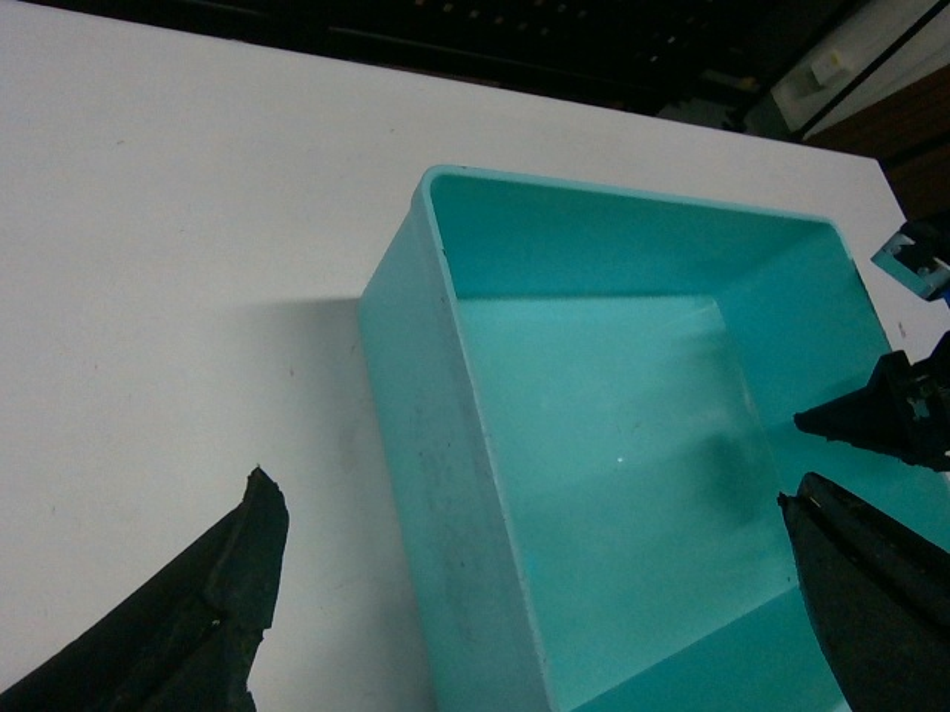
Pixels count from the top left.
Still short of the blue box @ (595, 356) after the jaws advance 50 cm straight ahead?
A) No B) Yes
A
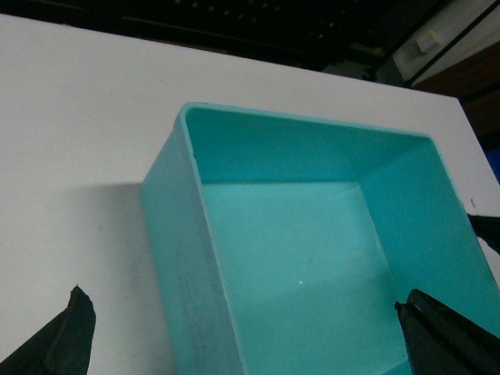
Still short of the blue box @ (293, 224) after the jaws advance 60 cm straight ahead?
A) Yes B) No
B
